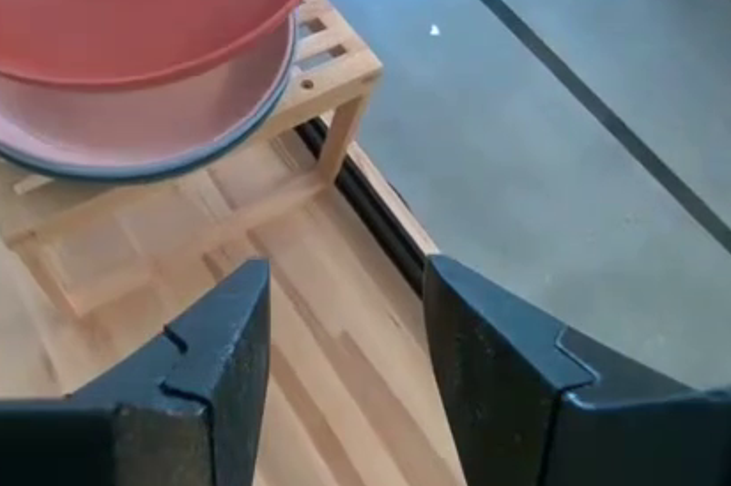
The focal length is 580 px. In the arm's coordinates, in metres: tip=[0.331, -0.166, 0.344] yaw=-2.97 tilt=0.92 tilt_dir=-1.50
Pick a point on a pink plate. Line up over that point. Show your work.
Pink plate: at (114, 135)
Where the gripper would land: (246, 467)
Gap right in the picture: about -0.087 m
Gap up in the picture: about 0.136 m
Picture right, in the arm's axes = (cos(yaw), sin(yaw)) = (cos(-2.97), sin(-2.97)) = (-0.985, -0.171)
Picture up, in the arm's axes = (-sin(yaw), cos(yaw)) = (0.171, -0.985)
Move = gap right * picture right + gap up * picture up = -0.087 * (-0.985, -0.171) + 0.136 * (0.171, -0.985) = (0.109, -0.119) m
Target = tip + move = (0.331, -0.166) + (0.109, -0.119) = (0.440, -0.285) m
Length of the move = sqrt(0.109^2 + (-0.119)^2) = 0.161 m
Lined up already (within 0.02 m)? 0.161 >= 0.02, so no
